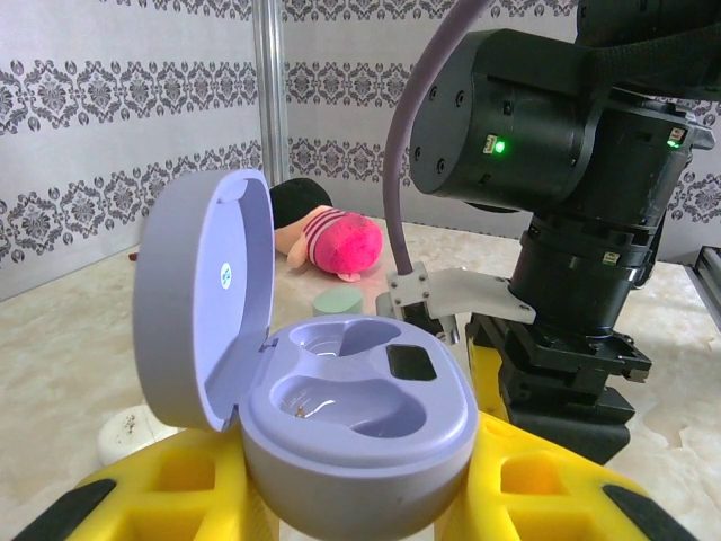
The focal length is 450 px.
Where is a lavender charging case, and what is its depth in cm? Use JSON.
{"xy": [354, 416], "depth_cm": 7.5}
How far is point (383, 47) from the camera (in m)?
0.724
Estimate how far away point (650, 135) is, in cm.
18.9
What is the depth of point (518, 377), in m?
0.209
